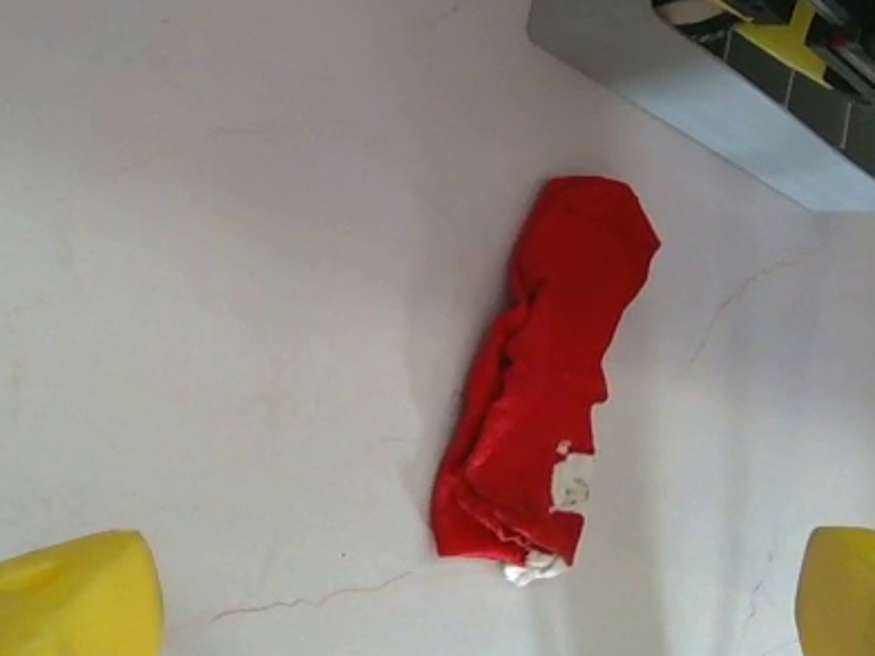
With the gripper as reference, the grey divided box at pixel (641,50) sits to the right.
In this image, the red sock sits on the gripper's right.
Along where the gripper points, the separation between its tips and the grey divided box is 0.356 m.
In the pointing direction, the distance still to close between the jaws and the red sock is 0.301 m.
